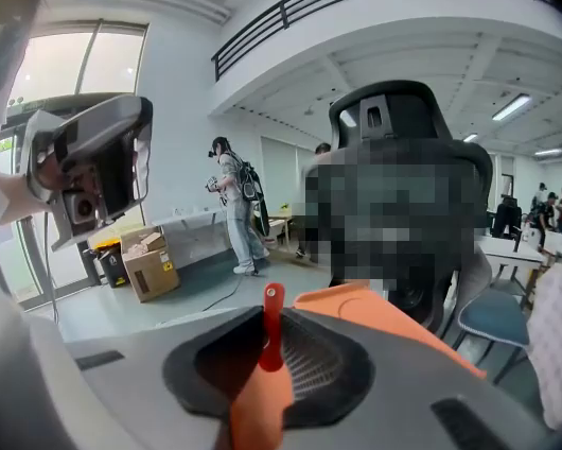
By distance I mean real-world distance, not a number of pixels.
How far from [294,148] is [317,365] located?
4.421 metres

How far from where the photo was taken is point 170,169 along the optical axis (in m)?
1.933

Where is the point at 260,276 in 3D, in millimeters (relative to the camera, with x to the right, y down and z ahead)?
(-273, 681, 2046)

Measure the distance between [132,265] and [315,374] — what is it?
197.0cm

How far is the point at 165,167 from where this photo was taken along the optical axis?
1.887 m

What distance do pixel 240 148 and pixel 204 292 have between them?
247.8 centimetres

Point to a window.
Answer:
(60, 63)

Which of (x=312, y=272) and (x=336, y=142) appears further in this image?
(x=312, y=272)

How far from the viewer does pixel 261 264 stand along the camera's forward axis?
240.3cm

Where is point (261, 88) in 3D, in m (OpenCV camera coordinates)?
(-0.279, -2.058, 2.009)

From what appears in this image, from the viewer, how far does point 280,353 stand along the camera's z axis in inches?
3.76

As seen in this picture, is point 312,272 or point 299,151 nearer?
point 312,272

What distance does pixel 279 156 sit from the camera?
11.916 feet

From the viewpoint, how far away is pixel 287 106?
2.618m

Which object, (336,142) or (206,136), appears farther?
(206,136)

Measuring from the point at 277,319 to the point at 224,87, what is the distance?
110.40 inches

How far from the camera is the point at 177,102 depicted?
1.768 meters

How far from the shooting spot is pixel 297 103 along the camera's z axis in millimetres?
2502
